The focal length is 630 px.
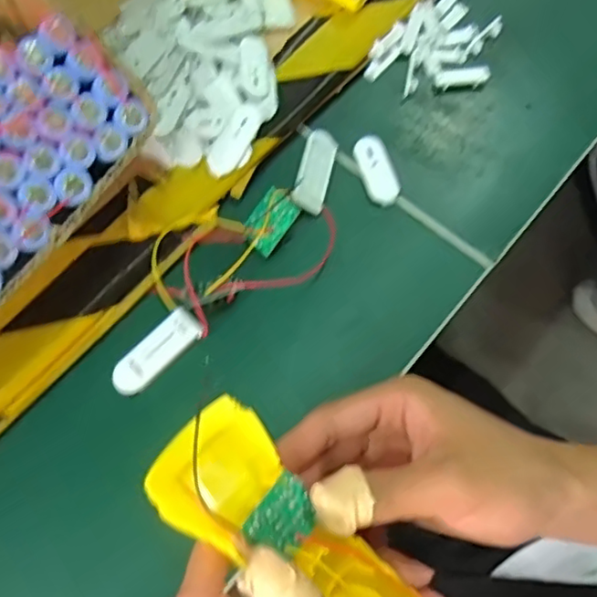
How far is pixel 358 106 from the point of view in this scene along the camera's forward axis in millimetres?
435

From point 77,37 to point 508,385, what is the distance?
3.147ft

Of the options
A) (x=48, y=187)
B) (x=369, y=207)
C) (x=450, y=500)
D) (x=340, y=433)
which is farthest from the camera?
(x=369, y=207)

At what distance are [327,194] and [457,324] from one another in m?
0.76

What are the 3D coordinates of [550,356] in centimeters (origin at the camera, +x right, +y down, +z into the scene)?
(43.9, 10.1, 109.0)

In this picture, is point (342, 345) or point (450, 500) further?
point (342, 345)

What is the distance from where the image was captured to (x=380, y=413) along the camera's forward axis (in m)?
0.29

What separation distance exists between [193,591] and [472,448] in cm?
12.8

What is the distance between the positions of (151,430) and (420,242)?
0.661ft

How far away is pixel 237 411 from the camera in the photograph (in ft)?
0.85

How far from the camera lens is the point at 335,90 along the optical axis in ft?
1.42

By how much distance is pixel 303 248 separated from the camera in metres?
0.40

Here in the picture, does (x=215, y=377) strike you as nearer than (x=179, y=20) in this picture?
Yes

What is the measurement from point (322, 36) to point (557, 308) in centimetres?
83.8

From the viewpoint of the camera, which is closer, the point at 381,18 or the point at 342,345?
the point at 342,345

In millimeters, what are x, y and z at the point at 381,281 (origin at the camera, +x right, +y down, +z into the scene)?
(52, -11, 391)

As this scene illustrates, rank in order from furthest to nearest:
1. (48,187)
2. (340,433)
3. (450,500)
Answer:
(48,187)
(340,433)
(450,500)

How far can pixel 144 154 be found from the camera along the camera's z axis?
398 millimetres

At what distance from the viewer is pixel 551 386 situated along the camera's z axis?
1.09 m

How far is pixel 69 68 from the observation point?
12.84 inches

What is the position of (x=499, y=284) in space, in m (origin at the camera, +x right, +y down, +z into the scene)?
(0.353, -0.025, 1.099)

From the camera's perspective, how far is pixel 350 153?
0.42 m

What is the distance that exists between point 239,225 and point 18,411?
0.547ft
